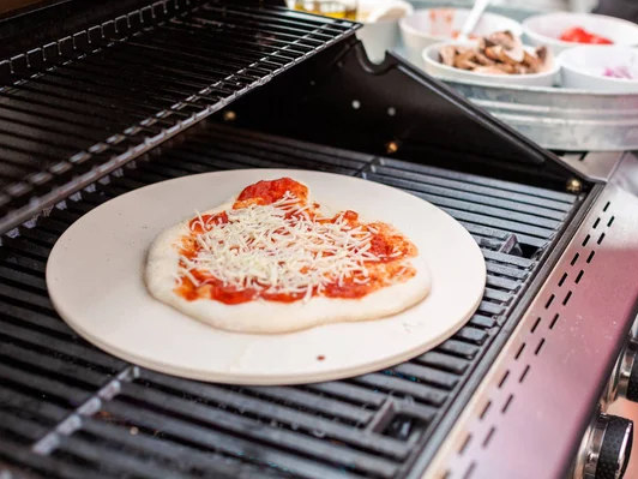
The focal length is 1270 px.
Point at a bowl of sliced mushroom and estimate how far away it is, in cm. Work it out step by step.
Pixel: (492, 61)
Edge pixels: (423, 58), (559, 66)
Span in pixels = sqrt((559 - 423)^2 + (66 - 58)^2) = 136 px
Physical span ≈ 15.9 cm
Distance from the camera = focal length * physical span / span in pixels = 1270 * 15.9 / 136 = 148.5 cm
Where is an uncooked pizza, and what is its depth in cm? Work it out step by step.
Pixel: (283, 264)
Edge pixels: (149, 259), (427, 269)
Span in pixels = sqrt((427 - 149)^2 + (269 - 259)^2) = 278 px
Physical span ≈ 24.1 cm
Distance from the camera = focal length * physical span / span in pixels = 1270 * 24.1 / 278 = 110.1 cm
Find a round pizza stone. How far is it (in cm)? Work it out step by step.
Pixel: (233, 357)
Edge pixels: (49, 285), (481, 288)
Span in pixels = sqrt((481 - 49)^2 + (288 - 285)^2) = 432 px
Physical span ≈ 36.1 cm
Distance from the camera = focal length * physical span / span in pixels = 1270 * 36.1 / 432 = 106.1 cm
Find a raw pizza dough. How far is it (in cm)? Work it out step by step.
Pixel: (270, 309)
Edge pixels: (145, 277), (419, 301)
Span in pixels = sqrt((419 - 145)^2 + (301 - 277)^2) = 275 px
Physical span ≈ 22.8 cm
Distance from the camera = focal length * physical span / span in pixels = 1270 * 22.8 / 275 = 105.3 cm
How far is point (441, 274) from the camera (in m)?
1.12
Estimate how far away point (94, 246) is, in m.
1.13
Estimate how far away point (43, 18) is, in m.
1.09
